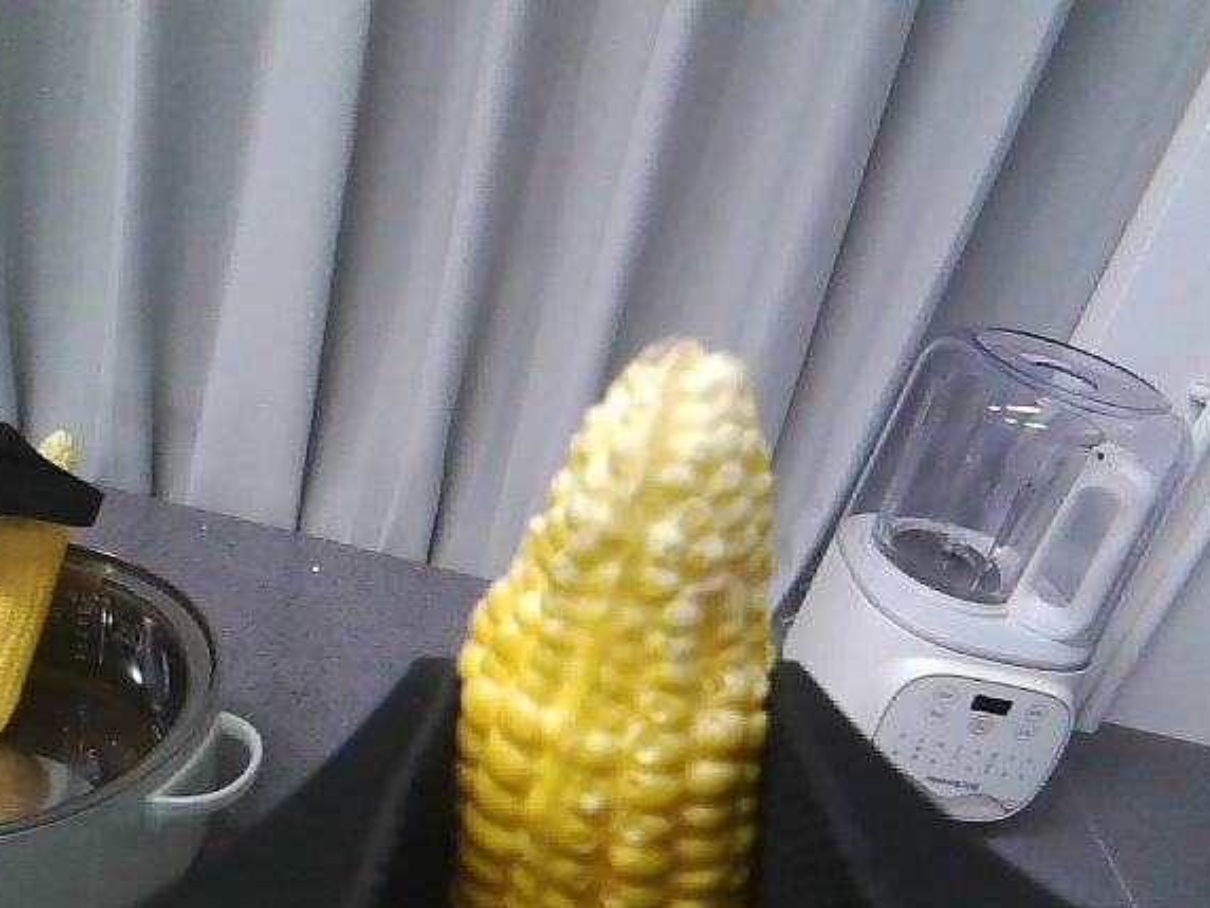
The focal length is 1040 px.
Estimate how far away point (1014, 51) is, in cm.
79.0
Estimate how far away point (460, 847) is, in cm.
10.9
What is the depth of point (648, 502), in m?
0.103
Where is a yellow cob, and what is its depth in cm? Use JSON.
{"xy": [618, 655], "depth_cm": 10.3}
